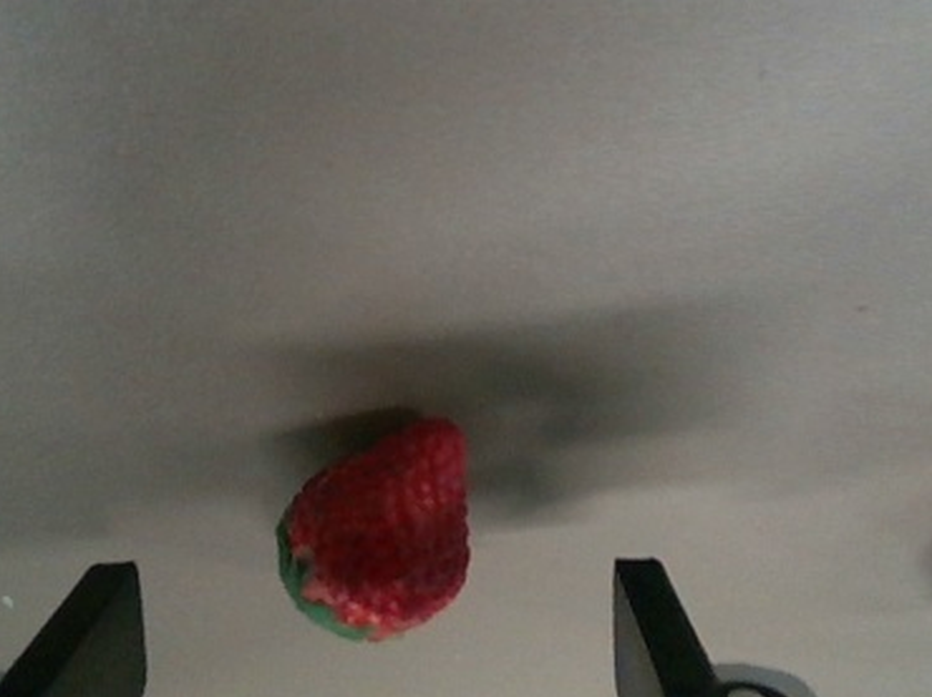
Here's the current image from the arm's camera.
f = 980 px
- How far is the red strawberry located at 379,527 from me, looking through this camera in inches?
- Approx. 6 in.
